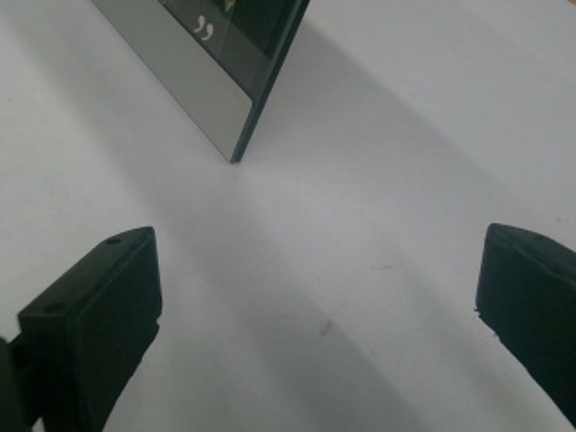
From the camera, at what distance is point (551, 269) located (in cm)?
7.2

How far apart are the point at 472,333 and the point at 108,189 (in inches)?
5.35

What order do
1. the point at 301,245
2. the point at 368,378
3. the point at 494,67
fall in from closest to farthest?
the point at 368,378 < the point at 301,245 < the point at 494,67

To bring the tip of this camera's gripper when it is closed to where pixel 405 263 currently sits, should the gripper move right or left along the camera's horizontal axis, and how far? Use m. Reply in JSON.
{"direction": "right", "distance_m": 0.036}

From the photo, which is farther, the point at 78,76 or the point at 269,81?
the point at 78,76

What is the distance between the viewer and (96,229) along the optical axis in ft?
0.410

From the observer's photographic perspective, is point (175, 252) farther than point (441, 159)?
No

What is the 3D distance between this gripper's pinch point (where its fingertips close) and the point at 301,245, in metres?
0.028

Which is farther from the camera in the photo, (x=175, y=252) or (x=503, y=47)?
(x=503, y=47)

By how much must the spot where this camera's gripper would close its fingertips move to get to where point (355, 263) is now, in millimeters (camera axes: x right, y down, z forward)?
(16, 11, 28)

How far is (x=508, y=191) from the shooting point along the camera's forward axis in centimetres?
18.2

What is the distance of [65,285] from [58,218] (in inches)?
2.77

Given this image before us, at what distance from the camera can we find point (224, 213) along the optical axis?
0.140 m

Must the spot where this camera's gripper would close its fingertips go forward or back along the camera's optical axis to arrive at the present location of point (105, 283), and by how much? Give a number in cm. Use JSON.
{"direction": "back", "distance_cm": 4.6}

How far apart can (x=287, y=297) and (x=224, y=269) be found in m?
0.023

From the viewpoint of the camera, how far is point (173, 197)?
0.454ft

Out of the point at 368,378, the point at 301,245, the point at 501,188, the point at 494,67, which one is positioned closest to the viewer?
the point at 368,378

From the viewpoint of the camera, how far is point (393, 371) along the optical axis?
122 mm

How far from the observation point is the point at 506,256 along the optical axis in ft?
0.275

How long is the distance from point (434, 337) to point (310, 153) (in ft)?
0.279

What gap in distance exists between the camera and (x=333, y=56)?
0.210 meters

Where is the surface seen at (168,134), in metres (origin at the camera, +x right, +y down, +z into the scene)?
(-0.047, -0.032, 0.154)

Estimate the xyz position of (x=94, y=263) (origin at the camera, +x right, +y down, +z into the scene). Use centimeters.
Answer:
(-3.6, 0.9, 7.2)

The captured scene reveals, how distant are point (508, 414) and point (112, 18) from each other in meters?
0.224

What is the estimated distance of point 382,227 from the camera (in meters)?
0.153

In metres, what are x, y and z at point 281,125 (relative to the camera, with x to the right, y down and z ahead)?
(-0.003, -0.040, 0.171)

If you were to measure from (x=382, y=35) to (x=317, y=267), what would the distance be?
0.167 metres
